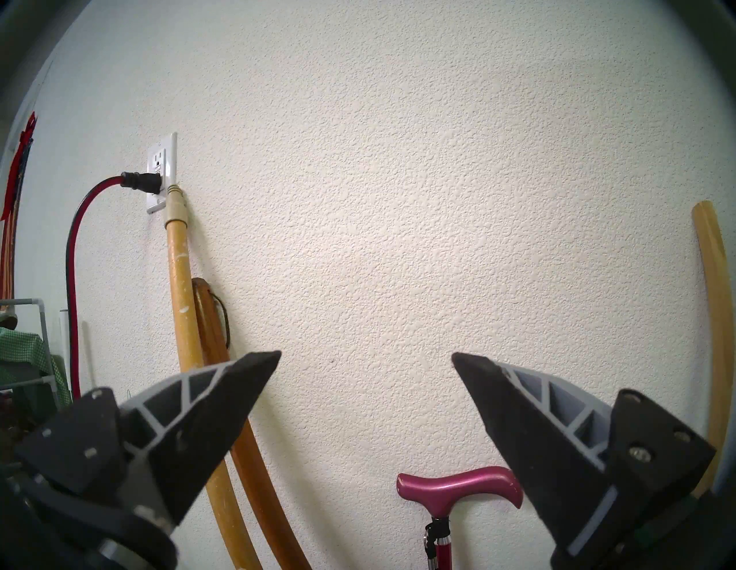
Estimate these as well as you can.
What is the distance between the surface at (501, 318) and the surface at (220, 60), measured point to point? Approximately 50.5 centimetres.
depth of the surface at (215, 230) Approximately 34.6 centimetres.
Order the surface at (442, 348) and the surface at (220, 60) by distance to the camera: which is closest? The surface at (442, 348).
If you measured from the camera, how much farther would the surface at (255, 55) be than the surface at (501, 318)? Approximately 8.4 centimetres.
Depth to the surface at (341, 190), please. Approximately 29.4 centimetres.
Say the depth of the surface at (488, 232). Approximately 25.1 centimetres.
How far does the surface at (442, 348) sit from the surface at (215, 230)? Approximately 30.9 centimetres.
